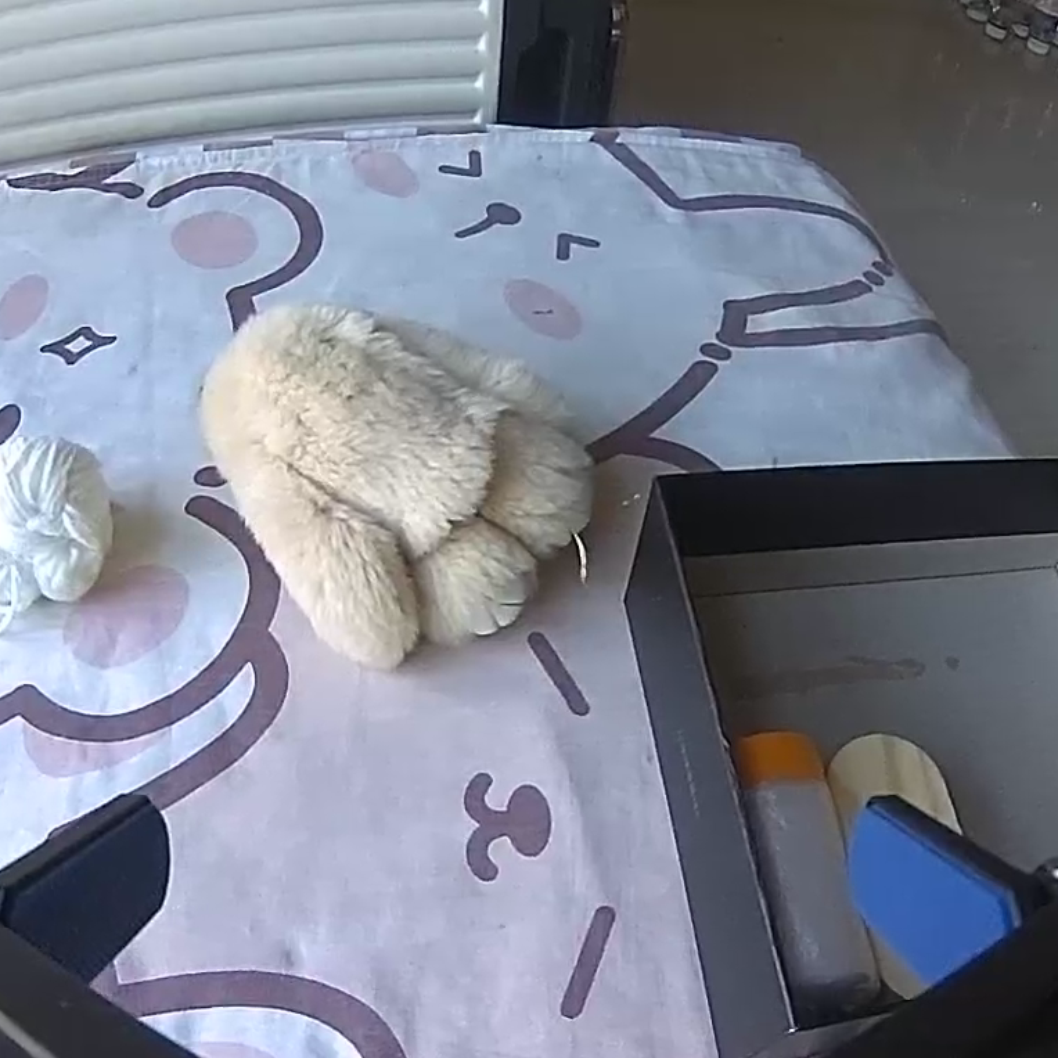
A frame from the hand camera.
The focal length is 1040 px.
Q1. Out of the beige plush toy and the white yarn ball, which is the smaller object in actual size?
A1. white yarn ball

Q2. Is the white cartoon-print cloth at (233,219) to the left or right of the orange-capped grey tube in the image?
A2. left

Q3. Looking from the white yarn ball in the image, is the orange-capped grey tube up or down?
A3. down

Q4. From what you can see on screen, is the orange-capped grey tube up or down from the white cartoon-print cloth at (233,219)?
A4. down

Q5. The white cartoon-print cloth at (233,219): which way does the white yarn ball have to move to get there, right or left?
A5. right

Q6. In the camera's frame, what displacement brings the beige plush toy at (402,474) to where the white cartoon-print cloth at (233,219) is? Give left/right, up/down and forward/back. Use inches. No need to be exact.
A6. 4 to the left / 6 up / 7 forward

